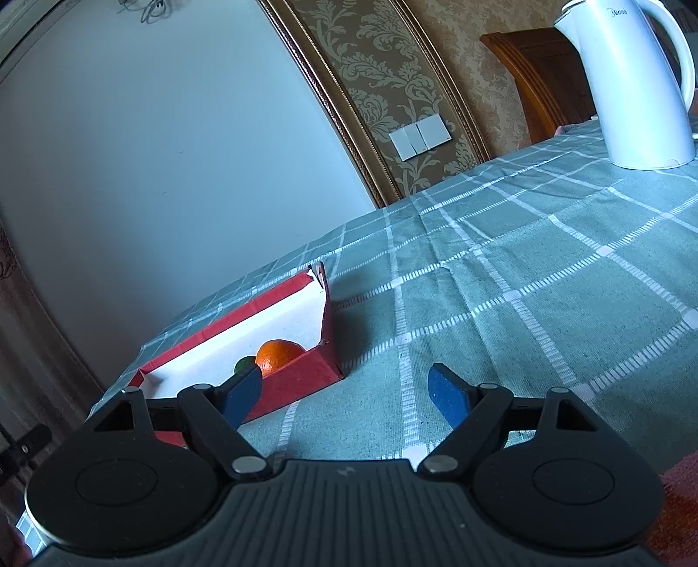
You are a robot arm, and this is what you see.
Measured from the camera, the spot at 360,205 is 0.942 m away.
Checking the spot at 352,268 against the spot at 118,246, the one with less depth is the spot at 352,268.
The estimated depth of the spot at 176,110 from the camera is 0.772 m.
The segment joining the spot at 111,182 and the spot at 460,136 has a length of 1.091 m.
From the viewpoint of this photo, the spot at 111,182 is 0.800 m away.
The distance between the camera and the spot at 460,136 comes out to 0.851 m.
